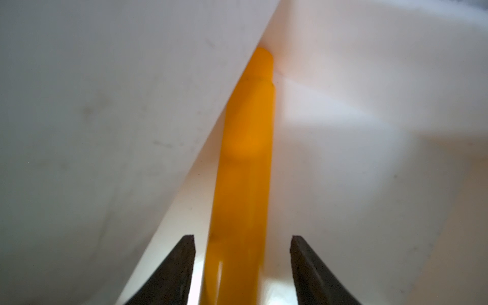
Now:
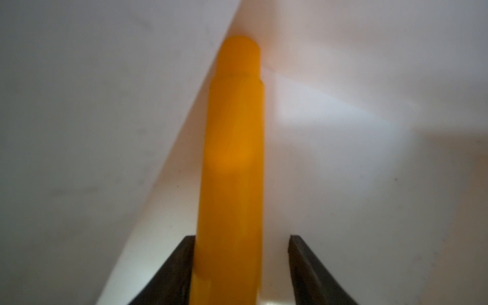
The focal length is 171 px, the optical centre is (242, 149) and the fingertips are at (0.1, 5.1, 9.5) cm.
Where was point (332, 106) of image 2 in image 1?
[338, 109]
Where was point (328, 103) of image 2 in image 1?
[333, 106]
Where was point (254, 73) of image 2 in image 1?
[267, 77]
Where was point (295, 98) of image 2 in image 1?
[304, 98]
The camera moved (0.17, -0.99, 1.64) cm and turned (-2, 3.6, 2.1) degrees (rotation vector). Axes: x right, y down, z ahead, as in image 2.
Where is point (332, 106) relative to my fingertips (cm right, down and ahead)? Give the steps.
Match in image 1: (338, 109)
Lens distortion: small
Corrected for the turn = (338, 109) rotated by (2, -3.6, -2.1) degrees = (324, 101)
Disparity in x = 324 - 332 = -8 px, too small to triangulate
Depth by eye ≈ 10.2 cm
Right of the camera ≈ 5.4 cm
Down from the camera ≈ -2.4 cm
Offset = (right, down, depth) - fingertips = (5.4, -2.4, 10.2) - (0.1, 5.1, 9.5) = (5.3, -7.5, 0.7) cm
Between the fingers? no
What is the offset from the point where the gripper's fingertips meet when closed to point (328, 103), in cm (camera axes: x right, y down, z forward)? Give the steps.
Match in image 1: (333, 106)
Lens distortion: small
Corrected for the turn = (333, 106) rotated by (2, -3.6, -2.1) degrees = (319, 98)
Disparity in x = 319 - 328 = -9 px, too small to triangulate
Depth by eye ≈ 10.2 cm
Right of the camera ≈ 5.2 cm
Down from the camera ≈ -2.6 cm
Offset = (right, down, depth) - fingertips = (5.2, -2.6, 10.2) - (0.1, 5.1, 9.5) = (5.1, -7.7, 0.7) cm
Between the fingers? no
